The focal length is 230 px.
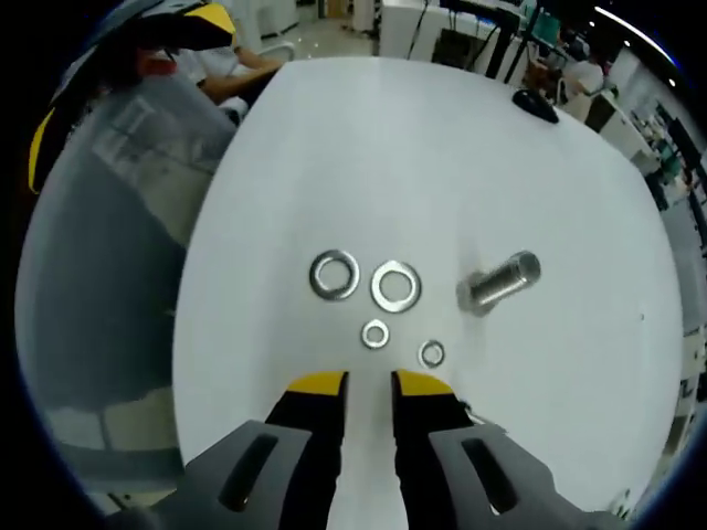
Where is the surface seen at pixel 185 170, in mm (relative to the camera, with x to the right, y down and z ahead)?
(-224, -126, 216)

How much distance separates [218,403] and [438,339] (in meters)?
0.165

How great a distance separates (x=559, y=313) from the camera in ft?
0.489

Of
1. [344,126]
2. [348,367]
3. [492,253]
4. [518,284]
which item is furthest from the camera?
[344,126]

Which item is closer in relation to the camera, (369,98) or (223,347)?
(223,347)

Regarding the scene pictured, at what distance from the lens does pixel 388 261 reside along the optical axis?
0.162m

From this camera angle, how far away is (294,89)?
0.244m

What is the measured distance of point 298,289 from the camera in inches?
6.14

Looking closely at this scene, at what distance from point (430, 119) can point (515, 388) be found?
276 mm

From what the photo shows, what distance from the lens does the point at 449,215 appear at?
175 mm

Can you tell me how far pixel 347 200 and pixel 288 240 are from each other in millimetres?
55

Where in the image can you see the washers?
(397, 285)

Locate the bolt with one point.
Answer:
[498, 283]

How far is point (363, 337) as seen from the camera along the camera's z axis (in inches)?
5.74

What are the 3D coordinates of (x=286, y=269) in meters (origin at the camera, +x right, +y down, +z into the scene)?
(-0.052, 0.000, 0.160)

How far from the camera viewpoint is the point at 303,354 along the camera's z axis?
14.2cm

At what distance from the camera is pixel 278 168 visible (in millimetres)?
192

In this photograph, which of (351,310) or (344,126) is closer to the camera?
(351,310)

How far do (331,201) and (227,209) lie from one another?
9.6 centimetres
